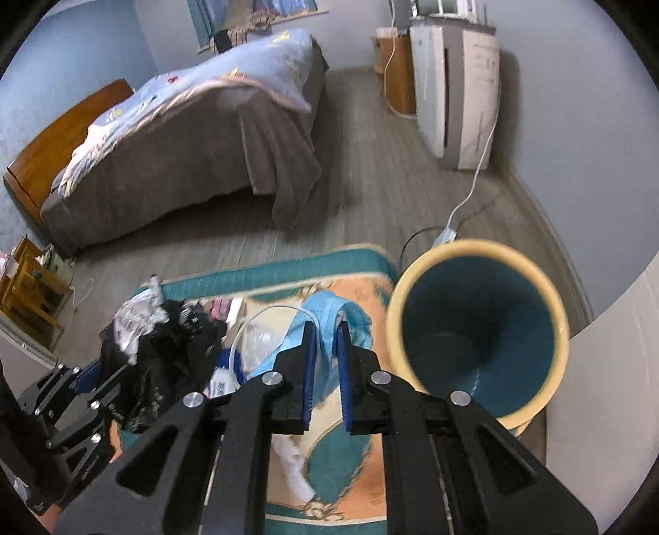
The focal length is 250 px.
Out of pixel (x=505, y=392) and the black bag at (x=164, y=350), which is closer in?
black bag at (x=164, y=350)

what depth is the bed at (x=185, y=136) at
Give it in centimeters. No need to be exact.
61

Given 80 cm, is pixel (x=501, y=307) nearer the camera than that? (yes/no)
yes

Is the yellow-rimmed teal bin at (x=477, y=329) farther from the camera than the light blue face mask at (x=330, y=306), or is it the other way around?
yellow-rimmed teal bin

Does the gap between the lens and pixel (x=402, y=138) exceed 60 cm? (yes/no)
yes

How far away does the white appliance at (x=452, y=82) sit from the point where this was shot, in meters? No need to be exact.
0.57

